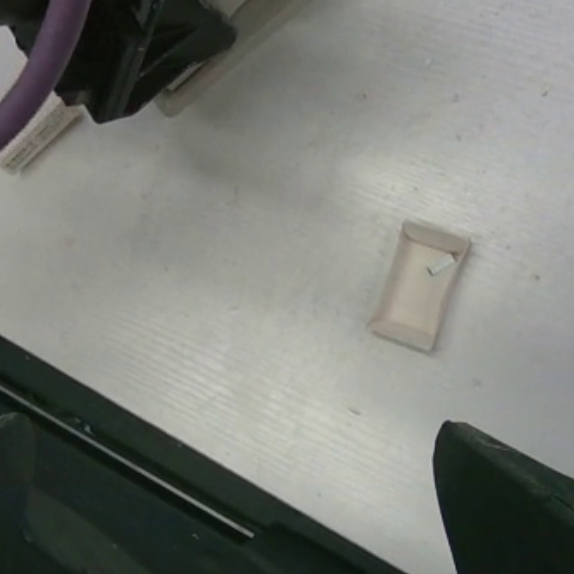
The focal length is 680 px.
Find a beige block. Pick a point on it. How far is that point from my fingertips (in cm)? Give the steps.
Where the fingertips would meet: at (232, 428), depth ≈ 14.9 cm
Beige block: at (420, 287), depth ≈ 30.9 cm
Forward = object depth - fingertip depth = 30.9 - 14.9 = 16.0 cm
Right of the fingertips ≈ 8.2 cm
Down from the fingertips ≈ -4.4 cm
Straight-line distance = sqrt(forward^2 + right^2 + down^2) = sqrt(16.0^2 + 8.2^2 + (-4.4)^2) = 18.5 cm
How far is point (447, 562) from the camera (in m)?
0.307
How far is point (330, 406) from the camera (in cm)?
32.6
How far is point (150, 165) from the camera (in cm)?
35.8
